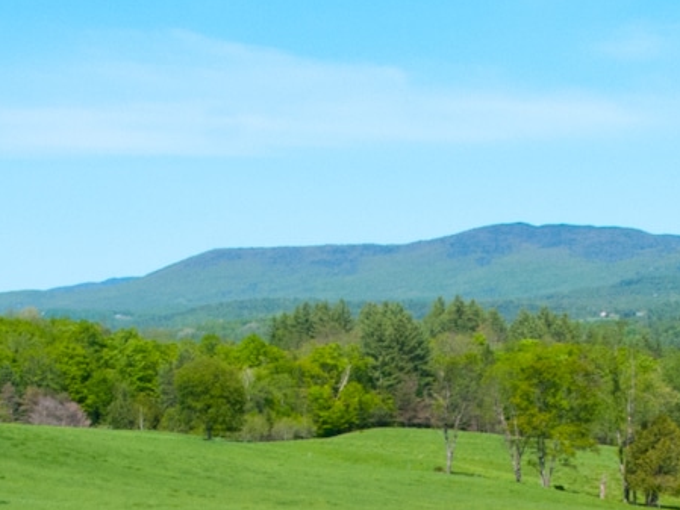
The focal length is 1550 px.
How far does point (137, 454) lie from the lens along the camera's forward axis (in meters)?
78.4

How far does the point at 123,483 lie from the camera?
226 feet

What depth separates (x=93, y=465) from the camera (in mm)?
74131

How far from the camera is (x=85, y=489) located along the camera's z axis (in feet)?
216

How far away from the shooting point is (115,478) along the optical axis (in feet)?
231
